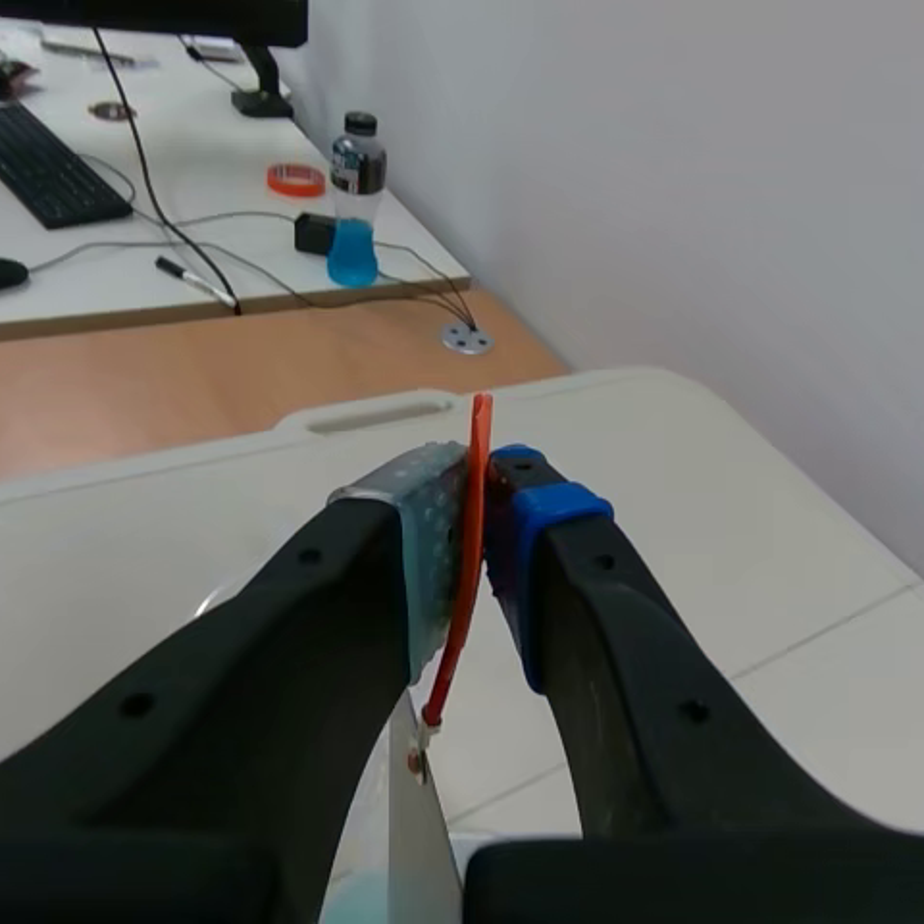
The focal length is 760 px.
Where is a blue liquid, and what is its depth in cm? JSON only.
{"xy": [351, 260], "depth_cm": 103.6}
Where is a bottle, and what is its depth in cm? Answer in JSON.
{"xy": [359, 158], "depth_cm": 93.3}
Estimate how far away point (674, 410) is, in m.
0.600
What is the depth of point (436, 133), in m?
1.159
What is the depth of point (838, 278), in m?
0.665
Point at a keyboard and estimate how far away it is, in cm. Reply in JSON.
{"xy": [29, 158], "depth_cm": 108.9}
